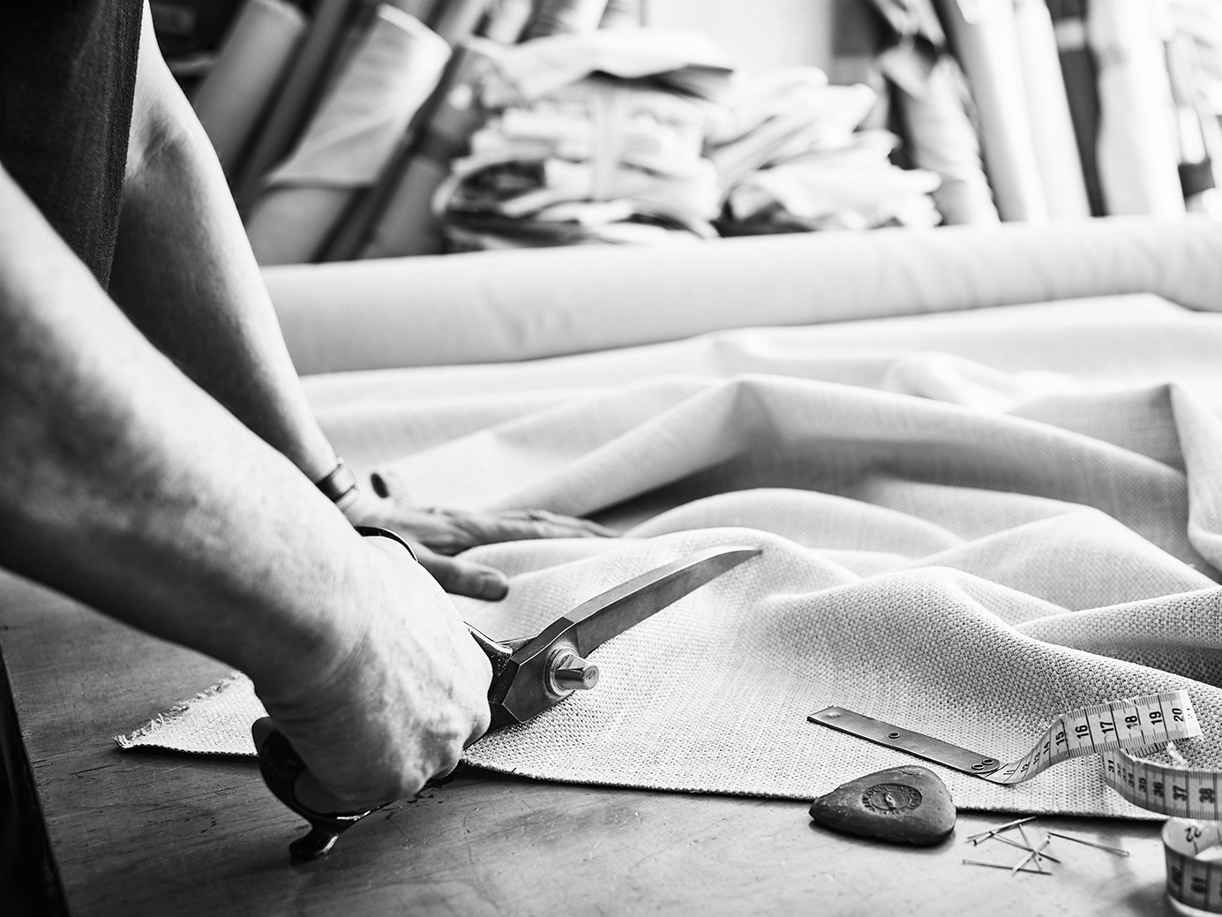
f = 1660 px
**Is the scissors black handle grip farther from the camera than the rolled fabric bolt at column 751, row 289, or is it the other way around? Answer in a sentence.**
Measured from the camera, the farther of the scissors black handle grip and the rolled fabric bolt at column 751, row 289 is the rolled fabric bolt.

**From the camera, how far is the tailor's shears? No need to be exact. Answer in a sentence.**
From the lens, the tailor's shears is about 29 in away.

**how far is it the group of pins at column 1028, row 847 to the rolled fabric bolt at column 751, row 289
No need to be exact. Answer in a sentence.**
As the crow flies, the group of pins at column 1028, row 847 to the rolled fabric bolt at column 751, row 289 is 39 in.

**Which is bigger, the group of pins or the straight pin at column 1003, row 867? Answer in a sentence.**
When the straight pin at column 1003, row 867 is compared to the group of pins, the one with the greater longest dimension is the group of pins.

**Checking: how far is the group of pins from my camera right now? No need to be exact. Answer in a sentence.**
The depth at the group of pins is 26 in.

